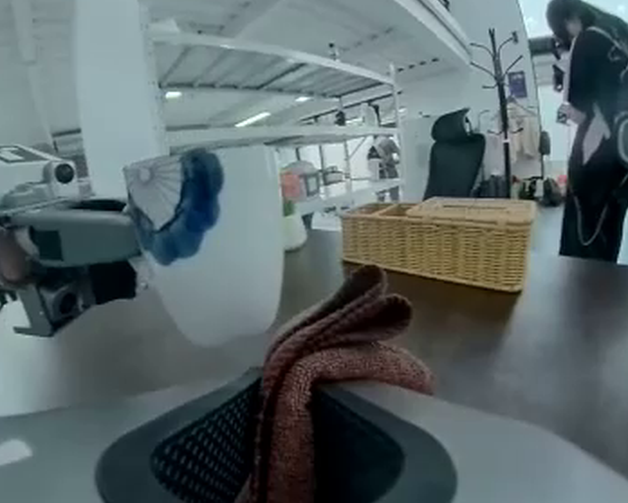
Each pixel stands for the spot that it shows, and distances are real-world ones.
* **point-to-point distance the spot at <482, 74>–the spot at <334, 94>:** 338 cm
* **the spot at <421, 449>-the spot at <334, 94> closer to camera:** the spot at <421, 449>
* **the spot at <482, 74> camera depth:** 372 cm
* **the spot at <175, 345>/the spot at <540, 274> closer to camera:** the spot at <175, 345>
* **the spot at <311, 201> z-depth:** 162 cm
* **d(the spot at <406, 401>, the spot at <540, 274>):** 41 cm
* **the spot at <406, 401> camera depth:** 8 cm
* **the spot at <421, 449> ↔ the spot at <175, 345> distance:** 32 cm
